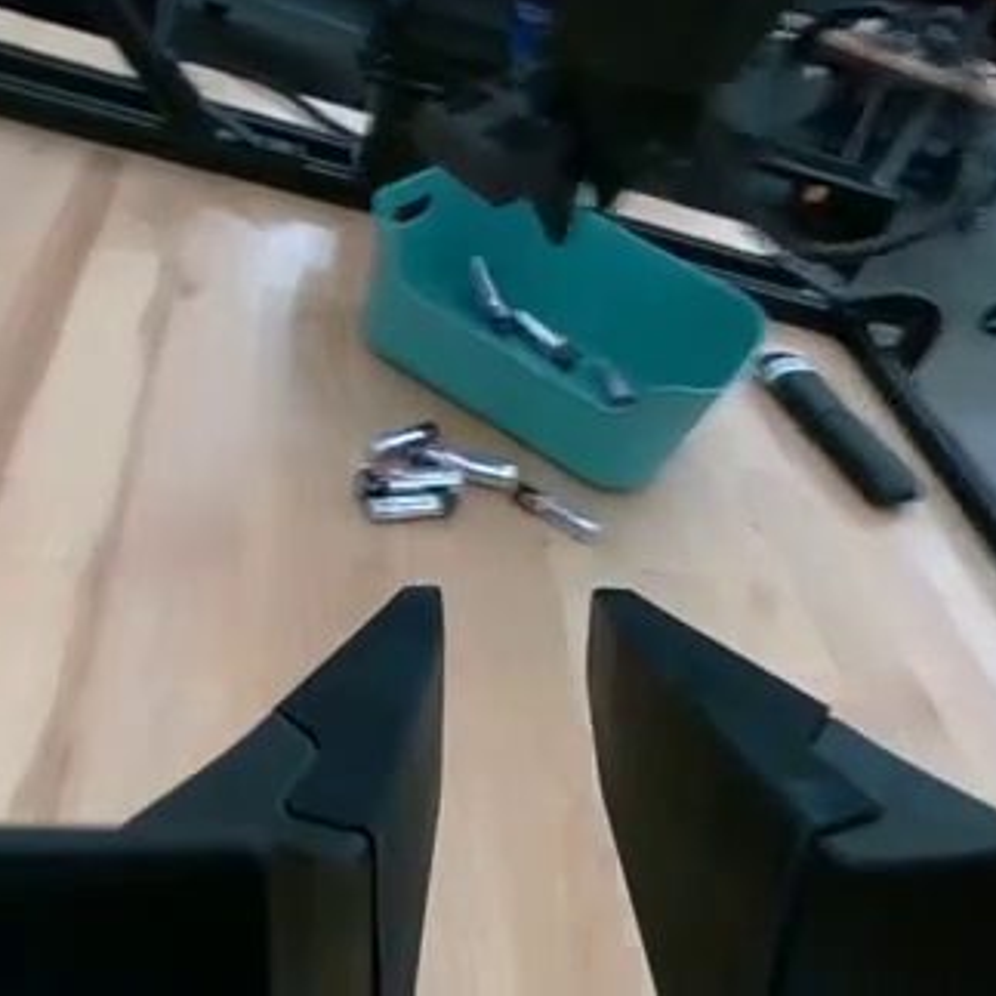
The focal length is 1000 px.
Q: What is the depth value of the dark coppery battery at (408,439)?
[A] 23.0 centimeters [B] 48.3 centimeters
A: B
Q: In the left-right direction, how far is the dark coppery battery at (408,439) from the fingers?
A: Left 1.9 centimeters.
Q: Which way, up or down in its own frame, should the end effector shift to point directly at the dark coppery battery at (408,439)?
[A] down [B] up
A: A
